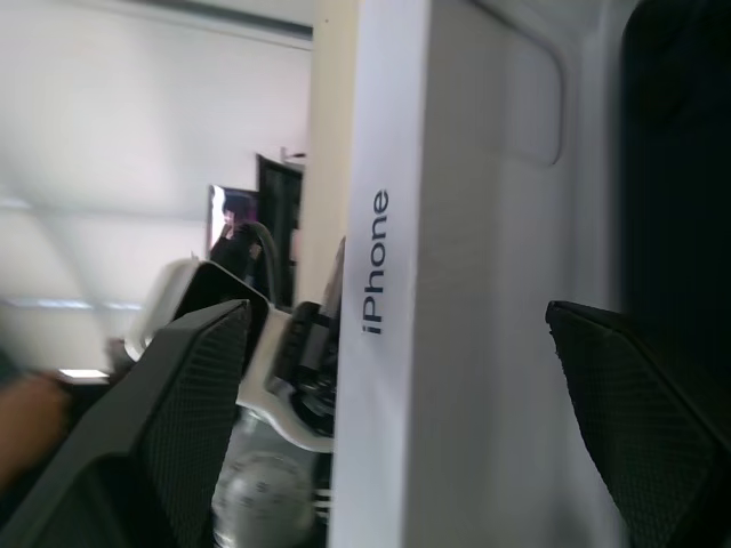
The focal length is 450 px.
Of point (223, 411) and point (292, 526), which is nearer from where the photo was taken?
point (223, 411)

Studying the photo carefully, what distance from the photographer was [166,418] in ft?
0.201

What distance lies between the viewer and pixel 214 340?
8.0 centimetres

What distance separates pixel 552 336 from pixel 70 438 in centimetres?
8.7

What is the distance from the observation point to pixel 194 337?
0.075m

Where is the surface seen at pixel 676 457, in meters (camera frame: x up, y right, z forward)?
(-0.026, 0.044, 0.062)

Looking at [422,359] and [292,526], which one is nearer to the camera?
[422,359]

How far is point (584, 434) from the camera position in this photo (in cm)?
8.4

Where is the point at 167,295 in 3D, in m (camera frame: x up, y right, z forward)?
(-0.009, -0.080, 0.186)

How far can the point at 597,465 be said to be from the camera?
0.079 metres

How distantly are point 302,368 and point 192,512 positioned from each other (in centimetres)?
11.7

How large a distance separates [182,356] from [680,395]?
7.3 centimetres

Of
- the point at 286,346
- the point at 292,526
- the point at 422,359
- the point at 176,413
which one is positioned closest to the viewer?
the point at 176,413

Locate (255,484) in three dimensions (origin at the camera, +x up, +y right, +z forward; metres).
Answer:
(-0.122, -0.060, 0.259)

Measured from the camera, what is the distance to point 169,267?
199 millimetres

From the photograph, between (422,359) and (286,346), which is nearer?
(422,359)

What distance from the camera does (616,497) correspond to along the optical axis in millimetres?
74

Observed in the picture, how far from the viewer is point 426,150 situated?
3.56 inches

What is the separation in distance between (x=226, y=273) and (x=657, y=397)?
0.164 metres

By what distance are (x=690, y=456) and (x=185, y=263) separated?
0.603 feet

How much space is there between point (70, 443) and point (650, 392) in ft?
0.268

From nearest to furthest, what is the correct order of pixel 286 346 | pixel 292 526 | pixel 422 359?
1. pixel 422 359
2. pixel 286 346
3. pixel 292 526

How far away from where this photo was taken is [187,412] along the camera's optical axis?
6.7 centimetres
